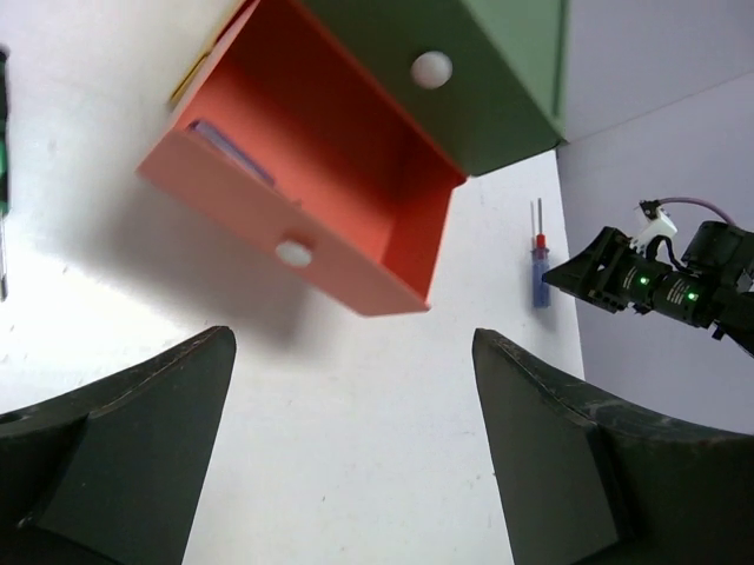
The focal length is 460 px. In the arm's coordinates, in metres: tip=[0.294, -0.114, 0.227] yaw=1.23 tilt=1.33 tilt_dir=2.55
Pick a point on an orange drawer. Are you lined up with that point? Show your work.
Orange drawer: pixel (355, 166)
Going straight down, the gripper lands at: (124, 392)
Gap right in the image ≈ 0.113 m
Gap up in the image ≈ 0.178 m
Image right, in the arm's axes = (cos(yaw), sin(yaw)) = (cos(1.23), sin(1.23)) = (0.334, 0.942)
Image up, in the arm's axes = (-sin(yaw), cos(yaw)) = (-0.942, 0.334)
Move = gap right × image right + gap up × image up = 0.113 × (0.334, 0.942) + 0.178 × (-0.942, 0.334) = (-0.130, 0.166) m
New position = tip + move = (0.294, -0.114) + (-0.130, 0.166) = (0.164, 0.052) m
Distance to move = √((-0.130)² + 0.166²) = 0.211 m
Lined up (within 0.02 m)? 0.211 ≥ 0.02, so no
